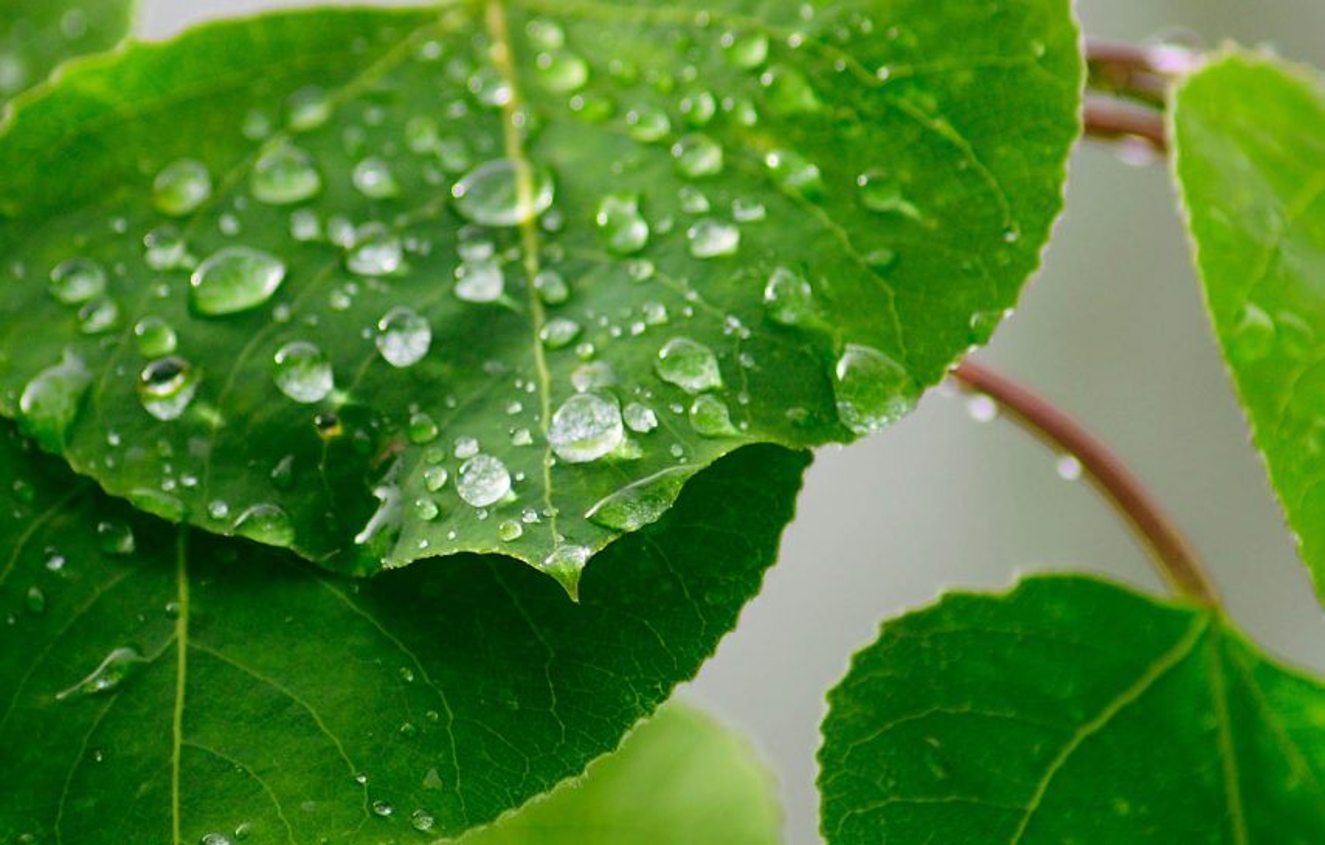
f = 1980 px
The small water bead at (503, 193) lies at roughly 8.9 cm from the camera.
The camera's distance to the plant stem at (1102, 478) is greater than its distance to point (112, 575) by 2.0 cm.
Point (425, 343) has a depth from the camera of 8.4 cm.
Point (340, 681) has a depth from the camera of 8.5 cm.
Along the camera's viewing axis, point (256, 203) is 9.0 cm out.
